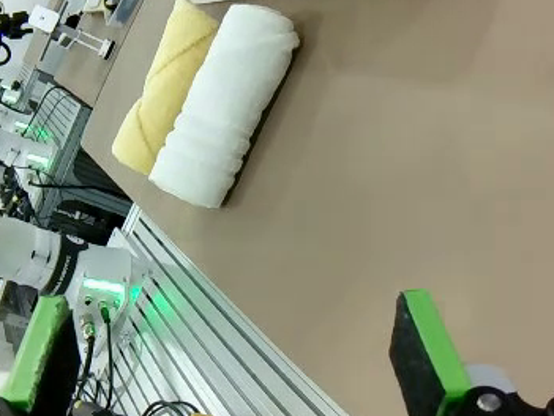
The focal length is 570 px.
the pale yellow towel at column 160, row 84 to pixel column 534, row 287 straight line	52.2 cm.
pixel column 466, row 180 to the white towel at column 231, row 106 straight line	26.1 cm.
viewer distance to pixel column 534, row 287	29.9 cm.
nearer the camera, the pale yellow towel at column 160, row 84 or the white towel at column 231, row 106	The white towel.
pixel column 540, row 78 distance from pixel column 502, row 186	7.5 cm.
